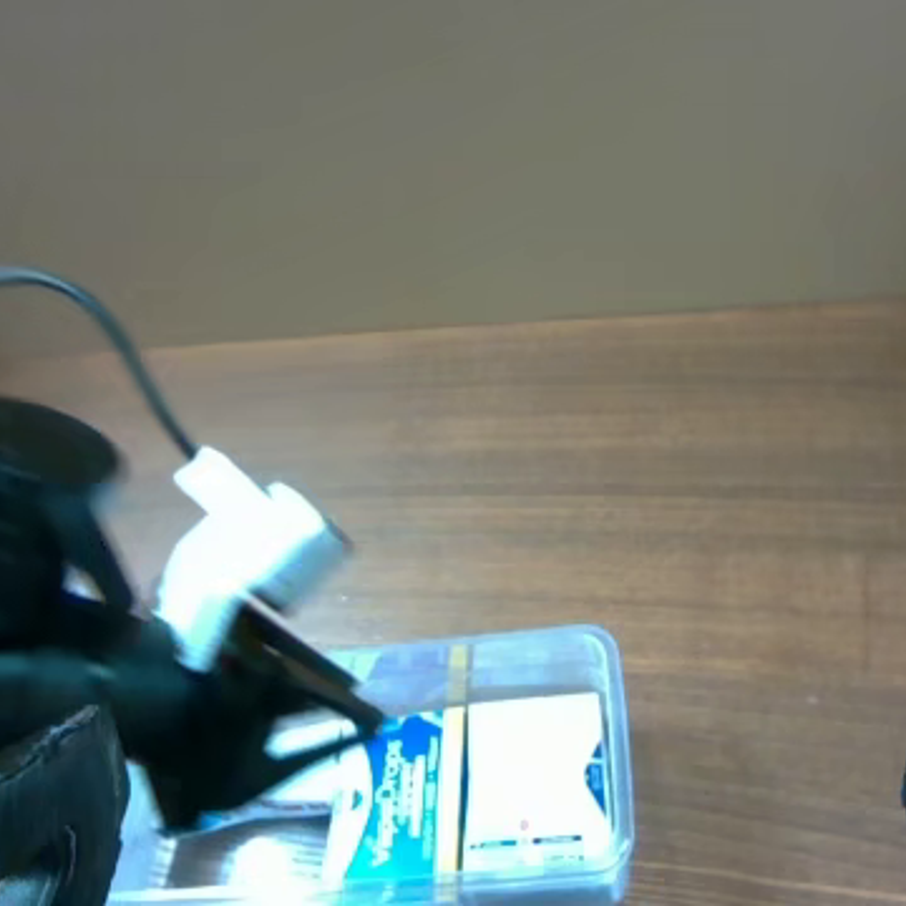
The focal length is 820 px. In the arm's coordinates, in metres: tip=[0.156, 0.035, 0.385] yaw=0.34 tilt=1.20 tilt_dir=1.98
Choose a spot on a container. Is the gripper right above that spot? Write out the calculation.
Container: pixel (245, 864)
Spot straight below the gripper: below the image
Offset right in the image ≈ -0.237 m
Offset up in the image ≈ 0.108 m
Image right, in the arm's axes = (cos(yaw), sin(yaw)) = (cos(0.34), sin(0.34)) = (0.943, 0.333)
Image up, in the arm's axes = (-sin(yaw), cos(yaw)) = (-0.333, 0.943)
Move = offset right × image right + offset up × image up = -0.237 × (0.943, 0.333) + 0.108 × (-0.333, 0.943) = (-0.259, 0.023) m
New position = tip + move = (0.156, 0.035) + (-0.259, 0.023) = (-0.103, 0.058) m
Distance to move = √((-0.259)² + 0.023²) = 0.260 m
Lined up (within 0.02 m)? 0.260 ≥ 0.02, so no
